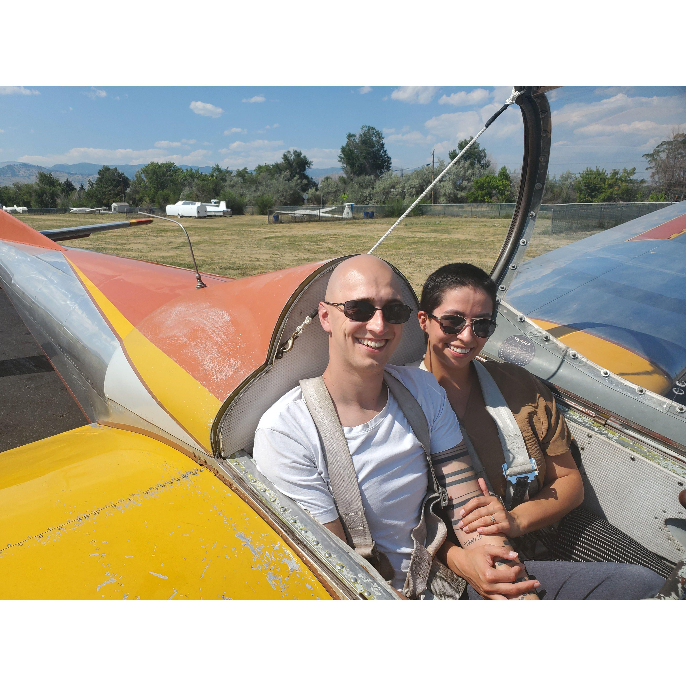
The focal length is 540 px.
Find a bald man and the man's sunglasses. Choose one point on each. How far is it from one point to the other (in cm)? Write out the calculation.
Bald man: pixel (366, 420), depth ≈ 106.0 cm
Man's sunglasses: pixel (370, 309), depth ≈ 103.0 cm
Difference across the image ≈ 21.4 cm
Depth difference = 106.0 − 103.0 = 3.0 cm
Straight-line distance = √(difference across the image² + depth difference²) = √(21.4² + 3.0²) = 21.6 cm
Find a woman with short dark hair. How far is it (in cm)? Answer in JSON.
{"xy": [545, 444], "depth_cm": 125.8}
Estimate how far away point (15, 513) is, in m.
1.11
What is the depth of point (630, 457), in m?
1.25
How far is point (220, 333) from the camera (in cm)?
132.9
